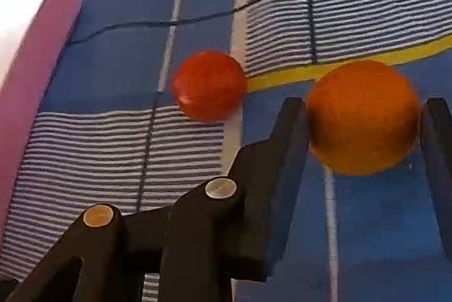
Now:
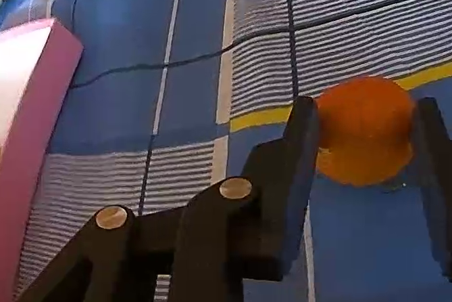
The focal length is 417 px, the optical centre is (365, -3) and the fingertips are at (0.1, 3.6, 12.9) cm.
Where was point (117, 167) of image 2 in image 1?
[118, 125]
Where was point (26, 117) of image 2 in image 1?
[19, 73]
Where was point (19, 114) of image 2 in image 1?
[12, 69]
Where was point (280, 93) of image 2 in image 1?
[297, 53]
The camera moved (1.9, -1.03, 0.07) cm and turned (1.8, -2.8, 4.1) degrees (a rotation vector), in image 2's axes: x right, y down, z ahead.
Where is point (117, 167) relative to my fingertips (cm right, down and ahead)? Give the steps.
Match in image 1: (118, 125)
Lens distortion: too large to triangulate
Depth by eye ≈ 16.7 cm
Right of the camera ≈ -12.2 cm
Down from the camera ≈ 8.4 cm
From the fingertips = (right, down, depth) − fingertips = (-12.2, 8.4, 16.7) − (0.1, 3.6, 12.9) = (-12.3, 4.8, 3.8) cm
Would closing now pinch that exact spot? no
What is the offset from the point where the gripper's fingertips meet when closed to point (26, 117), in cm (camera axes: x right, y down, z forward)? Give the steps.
Match in image 1: (19, 73)
Lens distortion: too large to triangulate
Depth by eye ≈ 17.0 cm
Right of the camera ≈ -19.2 cm
Down from the camera ≈ 6.8 cm
From the fingertips = (right, down, depth) − fingertips = (-19.2, 6.8, 17.0) − (0.1, 3.6, 12.9) = (-19.3, 3.2, 4.1) cm
Would closing now pinch that exact spot? no
